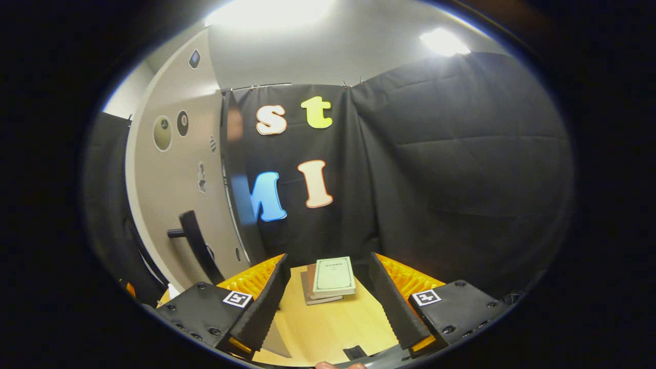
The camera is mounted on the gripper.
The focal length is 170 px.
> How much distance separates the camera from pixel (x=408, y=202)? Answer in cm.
78.7cm
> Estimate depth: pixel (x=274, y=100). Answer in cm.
90.1cm
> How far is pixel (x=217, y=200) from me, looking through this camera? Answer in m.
0.300m
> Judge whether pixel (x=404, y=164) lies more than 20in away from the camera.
Yes
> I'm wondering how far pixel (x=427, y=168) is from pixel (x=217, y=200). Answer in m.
0.820m
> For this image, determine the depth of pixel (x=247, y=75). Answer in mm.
861mm
